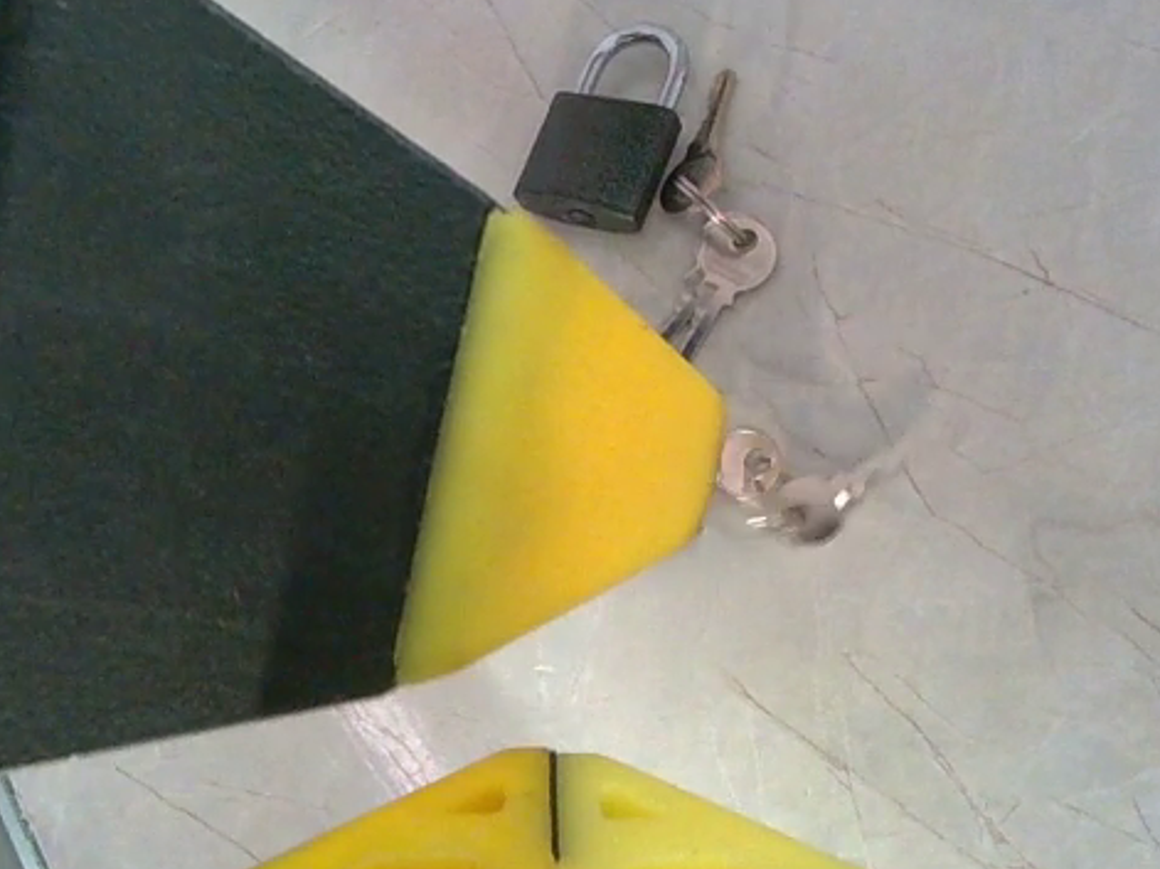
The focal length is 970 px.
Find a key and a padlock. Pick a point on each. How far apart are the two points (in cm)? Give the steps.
Key: pixel (727, 272), depth ≈ 21.1 cm
Padlock: pixel (602, 148), depth ≈ 21.9 cm
Gap in the image plane ≈ 4.0 cm
Depth gap = 21.9 - 21.1 = 0.8 cm
Straight-line distance = √(gap in the image plane² + depth gap²) = √(4.0² + 0.8²) = 4.1 cm
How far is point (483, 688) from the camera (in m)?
0.207
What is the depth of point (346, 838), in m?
0.074
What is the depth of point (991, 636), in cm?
17.3
